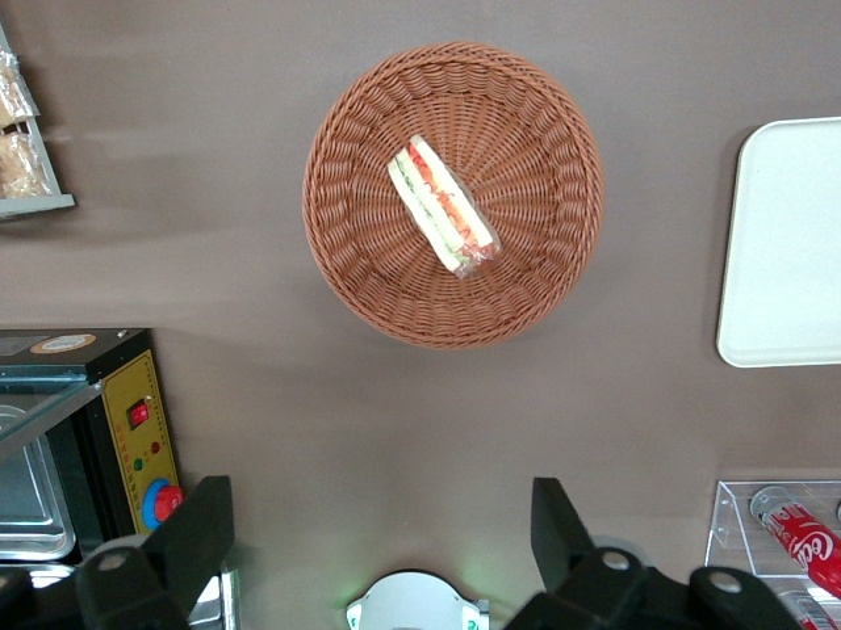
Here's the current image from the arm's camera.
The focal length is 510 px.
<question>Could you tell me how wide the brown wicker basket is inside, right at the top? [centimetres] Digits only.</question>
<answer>27.3</answer>
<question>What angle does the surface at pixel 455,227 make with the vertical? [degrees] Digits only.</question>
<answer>52</answer>
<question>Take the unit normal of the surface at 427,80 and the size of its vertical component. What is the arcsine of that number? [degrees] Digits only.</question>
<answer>28</answer>
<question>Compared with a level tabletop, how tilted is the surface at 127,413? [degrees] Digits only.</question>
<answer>89</answer>
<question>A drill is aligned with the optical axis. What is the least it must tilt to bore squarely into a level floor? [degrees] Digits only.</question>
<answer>18</answer>
